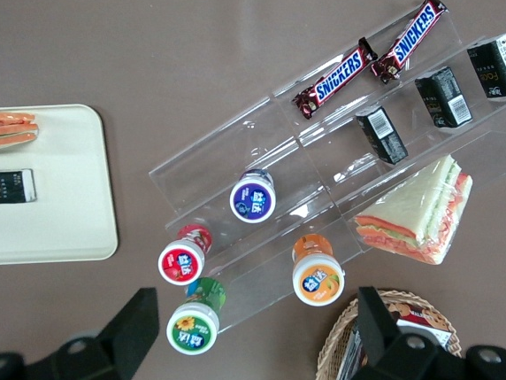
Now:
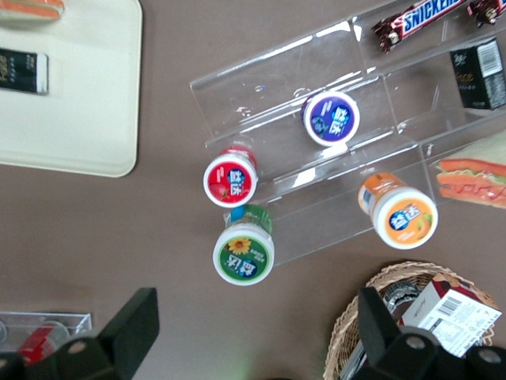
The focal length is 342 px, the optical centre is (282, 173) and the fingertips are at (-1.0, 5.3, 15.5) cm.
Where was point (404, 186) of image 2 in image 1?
[314, 253]
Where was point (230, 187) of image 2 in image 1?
[181, 269]
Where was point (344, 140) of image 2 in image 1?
[266, 215]
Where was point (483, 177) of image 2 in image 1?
[383, 232]
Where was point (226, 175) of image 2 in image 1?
[175, 260]
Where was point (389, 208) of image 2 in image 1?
[300, 275]
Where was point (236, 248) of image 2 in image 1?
[183, 325]
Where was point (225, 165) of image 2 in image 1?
[173, 252]
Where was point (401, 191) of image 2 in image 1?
[307, 260]
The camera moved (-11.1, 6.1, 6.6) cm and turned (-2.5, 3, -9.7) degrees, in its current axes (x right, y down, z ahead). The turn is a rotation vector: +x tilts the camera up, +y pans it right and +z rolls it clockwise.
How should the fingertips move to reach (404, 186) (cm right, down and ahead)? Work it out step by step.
Same point in image 1: (314, 253)
Lens distortion: small
Without the rotation = (314, 253) rotated by (2.5, -3, 9.7) degrees = (283, 240)
Shift in x = 283 - 404 = -121 px
Pixels from centre = 283 - 282 = 1 px
Depth = (focal length · move right - pixels from centre · move ahead) / shift = (342 · (-11.1) - 1 · 6.6) / (-121) = (-3796.2 - 6.6) / (-121) = -3802.8 / (-121) = 31.4 cm
Right of the camera = (x - centre x) · depth / focal length = (404 - 282) · 31.4 / 342 = 11.2 cm
Down from the camera = (y - centre y) · depth / focal length = (186 - 173) · 31.4 / 342 = 1.2 cm
Offset = (right, down, depth) - fingertips = (11.2, 1.2, 31.4) - (-1.0, 5.3, 15.5) = (12.2, -4.1, 15.9) cm
Would the fingertips close on that exact spot? no
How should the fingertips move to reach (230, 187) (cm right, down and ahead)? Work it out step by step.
Same point in image 1: (181, 269)
Lens distortion: small
Without the rotation = (181, 269) rotated by (2.5, -3, 9.7) degrees = (149, 235)
Shift in x = 149 - 230 = -81 px
Pixels from centre = 149 - 282 = -133 px
Depth = (focal length · move right - pixels from centre · move ahead) / shift = (342 · (-11.1) - (-133) · 6.6) / (-81) = (-3796.2 - (-877.8)) / (-81) = -2918.4 / (-81) = 36.0 cm
Right of the camera = (x - centre x) · depth / focal length = (230 - 282) · 36.0 / 342 = -5.5 cm
Down from the camera = (y - centre y) · depth / focal length = (187 - 173) · 36.0 / 342 = 1.5 cm
Offset = (right, down, depth) - fingertips = (-5.5, 1.5, 36.0) - (-1.0, 5.3, 15.5) = (-4.5, -3.8, 20.5) cm
Would the fingertips close on that exact spot? no
